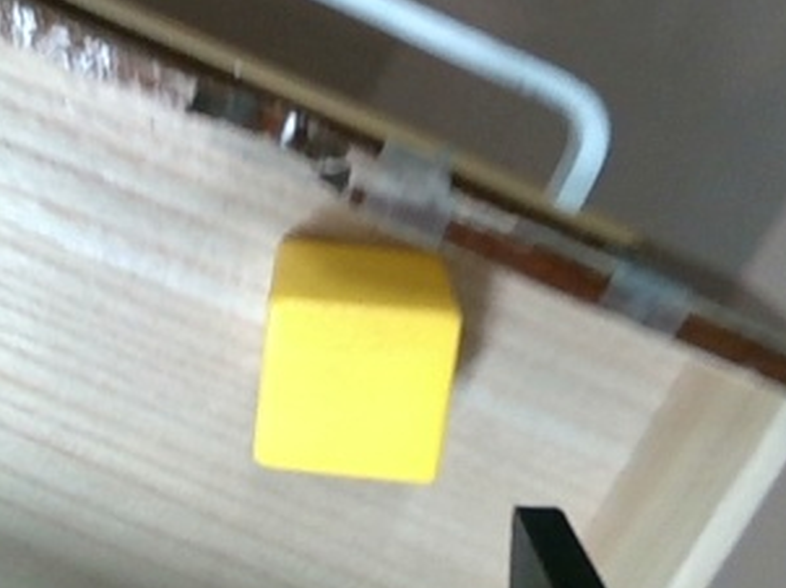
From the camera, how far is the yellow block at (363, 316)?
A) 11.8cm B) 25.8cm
B) 25.8cm
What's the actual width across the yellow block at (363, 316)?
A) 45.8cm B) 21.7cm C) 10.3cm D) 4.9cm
D) 4.9cm
